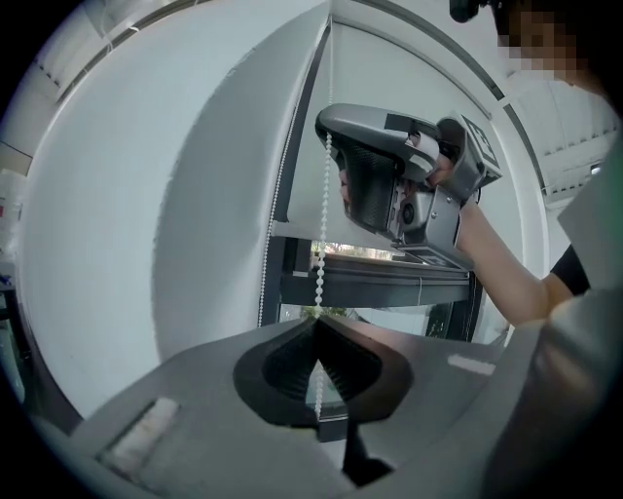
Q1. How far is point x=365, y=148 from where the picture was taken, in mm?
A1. 110 mm

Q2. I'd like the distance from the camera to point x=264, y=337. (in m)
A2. 0.069 m

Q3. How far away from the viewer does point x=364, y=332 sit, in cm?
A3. 7.3 cm

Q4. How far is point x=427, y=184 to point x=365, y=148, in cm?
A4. 6.9 cm

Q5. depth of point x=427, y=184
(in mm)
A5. 113 mm

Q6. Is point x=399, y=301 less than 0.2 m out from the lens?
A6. no

